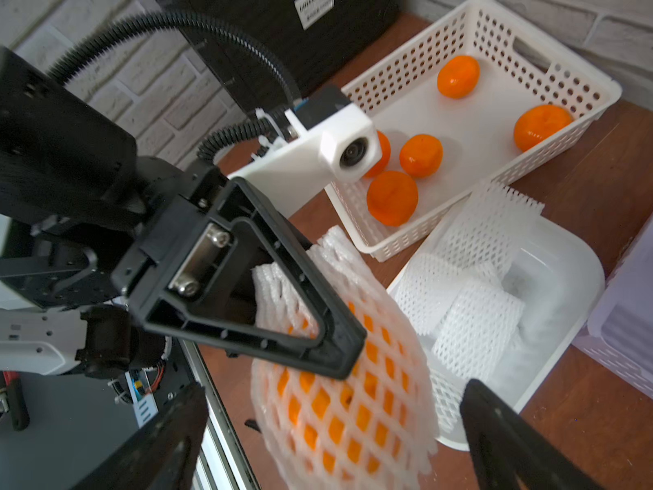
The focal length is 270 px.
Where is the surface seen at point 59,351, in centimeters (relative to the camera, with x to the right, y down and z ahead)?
(-32.0, 12.0, 34.2)

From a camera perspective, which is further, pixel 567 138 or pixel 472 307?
pixel 567 138

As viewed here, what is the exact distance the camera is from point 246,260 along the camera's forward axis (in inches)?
4.79

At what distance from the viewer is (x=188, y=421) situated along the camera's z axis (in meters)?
0.090

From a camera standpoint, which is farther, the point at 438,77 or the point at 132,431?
the point at 132,431

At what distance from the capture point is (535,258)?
12.66 inches

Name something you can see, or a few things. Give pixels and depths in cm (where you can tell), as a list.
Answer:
- white bin [584,262]: 27.3 cm
- white perforated basket [592,85]: 30.5 cm
- white foam net [338,403]

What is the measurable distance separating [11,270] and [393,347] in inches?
8.50

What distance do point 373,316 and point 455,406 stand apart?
0.756 ft

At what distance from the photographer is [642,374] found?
23.4 cm

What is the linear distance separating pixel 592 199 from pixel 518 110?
153mm

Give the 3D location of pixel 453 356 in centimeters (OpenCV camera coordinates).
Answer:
(14.0, 11.4, 29.9)

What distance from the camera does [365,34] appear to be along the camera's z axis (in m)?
0.526

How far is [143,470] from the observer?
70 millimetres

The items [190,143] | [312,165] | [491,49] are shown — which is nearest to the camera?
[312,165]

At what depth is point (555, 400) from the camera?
291 mm

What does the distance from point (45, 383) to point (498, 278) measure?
833 millimetres

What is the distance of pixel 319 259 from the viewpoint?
0.111 meters
